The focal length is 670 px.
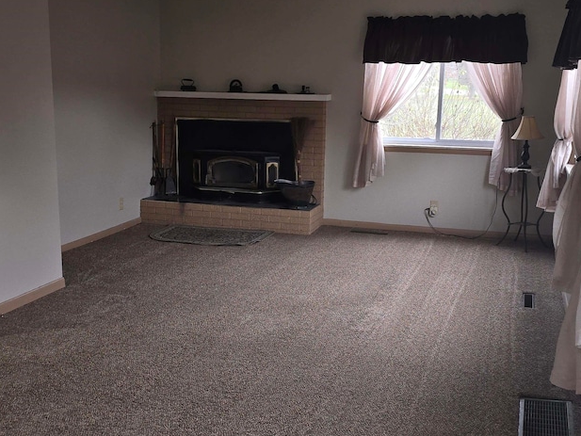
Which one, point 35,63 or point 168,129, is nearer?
point 35,63

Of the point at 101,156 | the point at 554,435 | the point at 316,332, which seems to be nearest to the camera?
the point at 554,435

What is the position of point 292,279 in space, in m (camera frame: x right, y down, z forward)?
(0.01, 0.45, 4.86)

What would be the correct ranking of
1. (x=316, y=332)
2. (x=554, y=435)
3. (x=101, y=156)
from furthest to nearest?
(x=101, y=156) → (x=316, y=332) → (x=554, y=435)

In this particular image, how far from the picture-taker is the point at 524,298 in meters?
4.49

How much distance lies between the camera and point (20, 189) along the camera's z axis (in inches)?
160

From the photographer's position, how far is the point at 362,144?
253 inches

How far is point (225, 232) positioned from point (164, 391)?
3.41 meters

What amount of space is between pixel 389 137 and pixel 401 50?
2.91 feet

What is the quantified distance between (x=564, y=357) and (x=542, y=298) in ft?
7.15

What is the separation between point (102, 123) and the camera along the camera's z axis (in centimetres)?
603

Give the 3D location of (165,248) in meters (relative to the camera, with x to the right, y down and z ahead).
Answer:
(-1.08, 0.26, 5.74)

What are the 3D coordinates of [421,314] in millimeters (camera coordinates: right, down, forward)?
(812, 596, 4142)

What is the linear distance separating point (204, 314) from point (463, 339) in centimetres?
152

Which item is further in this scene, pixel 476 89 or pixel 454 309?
pixel 476 89

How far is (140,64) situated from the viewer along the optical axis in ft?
21.8

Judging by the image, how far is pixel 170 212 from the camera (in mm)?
6700

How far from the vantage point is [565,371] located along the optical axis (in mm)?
2431

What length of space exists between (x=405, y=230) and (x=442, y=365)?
333 centimetres

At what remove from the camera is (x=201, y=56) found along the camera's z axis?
6.91 m

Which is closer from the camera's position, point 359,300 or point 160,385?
point 160,385

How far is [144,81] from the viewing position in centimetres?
673

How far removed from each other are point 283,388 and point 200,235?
3.28 m
